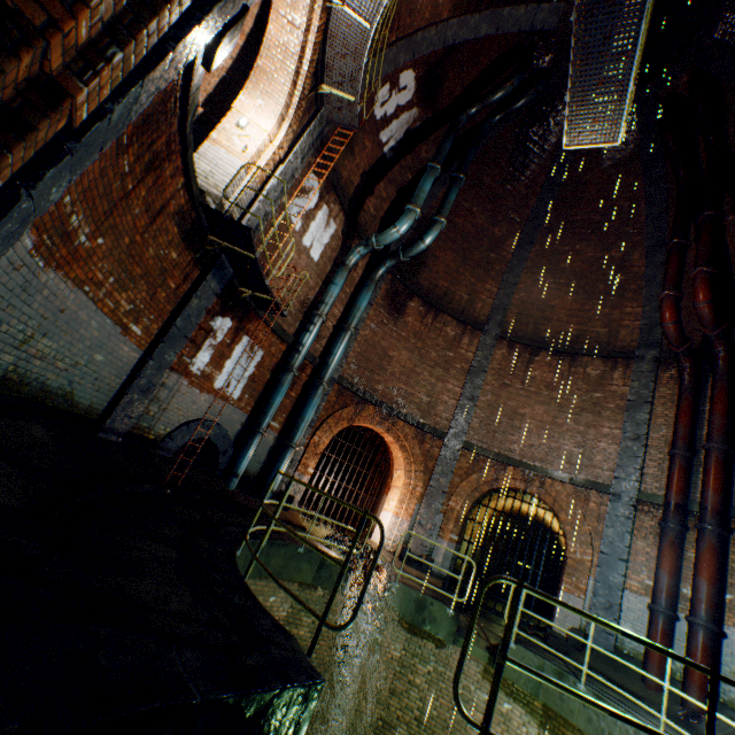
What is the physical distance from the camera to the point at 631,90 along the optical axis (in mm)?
6770

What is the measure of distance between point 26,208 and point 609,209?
17.7 meters

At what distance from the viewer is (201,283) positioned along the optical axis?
7688mm

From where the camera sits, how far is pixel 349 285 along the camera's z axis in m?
13.3

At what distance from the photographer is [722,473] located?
9391mm

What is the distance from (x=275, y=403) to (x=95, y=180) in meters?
7.40

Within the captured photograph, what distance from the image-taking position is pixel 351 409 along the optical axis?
13055 millimetres

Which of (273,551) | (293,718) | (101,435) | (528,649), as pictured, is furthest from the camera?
(528,649)

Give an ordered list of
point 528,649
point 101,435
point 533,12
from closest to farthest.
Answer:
point 101,435, point 528,649, point 533,12

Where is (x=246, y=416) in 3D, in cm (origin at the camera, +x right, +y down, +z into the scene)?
(-348, 140, 1057)

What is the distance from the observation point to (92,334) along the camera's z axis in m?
5.65

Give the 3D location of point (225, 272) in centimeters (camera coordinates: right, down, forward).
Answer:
(-320, -214, 829)

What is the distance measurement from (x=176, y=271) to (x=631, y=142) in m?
16.2

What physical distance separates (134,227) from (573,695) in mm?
7034

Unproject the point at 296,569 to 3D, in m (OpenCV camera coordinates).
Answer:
(-1.54, 4.38, 7.99)

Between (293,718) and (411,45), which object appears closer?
(293,718)

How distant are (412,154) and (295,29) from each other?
7.34 meters

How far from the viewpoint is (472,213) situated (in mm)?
15742

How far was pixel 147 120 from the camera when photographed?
408cm

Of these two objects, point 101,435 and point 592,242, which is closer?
point 101,435

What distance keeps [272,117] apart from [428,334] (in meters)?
9.34

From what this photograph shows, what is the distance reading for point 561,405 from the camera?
13.6 m

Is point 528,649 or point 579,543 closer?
point 528,649
